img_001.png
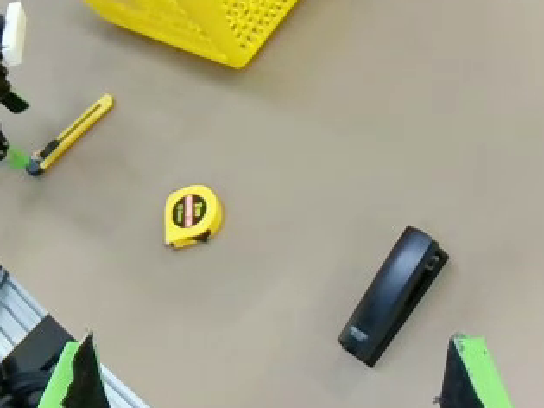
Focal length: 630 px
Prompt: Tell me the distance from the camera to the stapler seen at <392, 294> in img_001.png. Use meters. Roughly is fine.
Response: About 0.49 metres

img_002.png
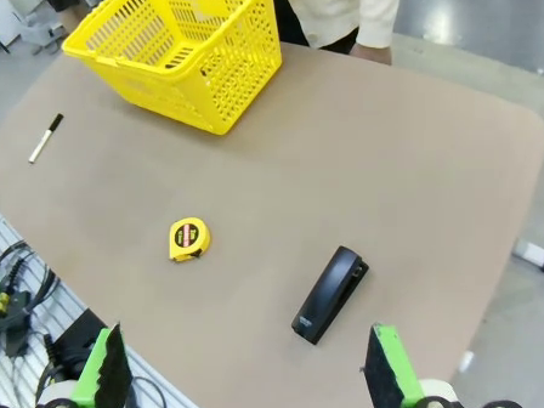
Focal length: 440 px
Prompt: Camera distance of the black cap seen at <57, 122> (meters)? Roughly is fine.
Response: About 0.95 metres

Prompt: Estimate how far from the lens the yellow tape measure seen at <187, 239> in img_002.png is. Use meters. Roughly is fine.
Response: About 0.63 metres

